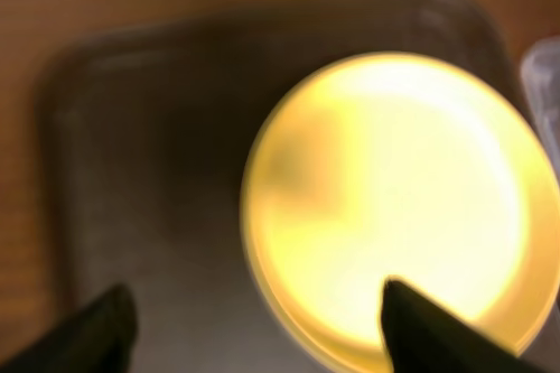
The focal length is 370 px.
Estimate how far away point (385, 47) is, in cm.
24.4
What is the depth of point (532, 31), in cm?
25.6
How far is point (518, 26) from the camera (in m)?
0.256
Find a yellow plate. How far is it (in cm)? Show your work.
Pixel: (401, 184)
Endpoints: (243, 231), (556, 188)
Size in the image = √((556 - 243)² + (231 - 188)²) = 316 px
Real size ≈ 18.6 cm
Depth = focal length × real size / size in the image = 370 × 18.6 / 316 = 21.8 cm
